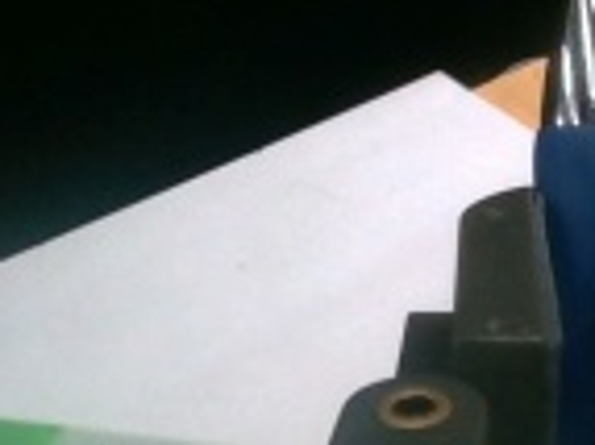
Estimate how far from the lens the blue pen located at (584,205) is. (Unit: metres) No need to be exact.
Depth: 0.09 metres.
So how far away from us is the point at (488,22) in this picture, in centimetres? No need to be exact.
120 centimetres from the camera.
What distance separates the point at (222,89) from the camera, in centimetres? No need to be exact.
The camera is 105 centimetres from the point at (222,89).
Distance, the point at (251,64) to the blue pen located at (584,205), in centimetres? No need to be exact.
~98 centimetres
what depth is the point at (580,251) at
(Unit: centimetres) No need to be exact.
Somewhere near 9 centimetres.
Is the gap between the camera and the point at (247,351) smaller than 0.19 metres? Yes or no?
No.
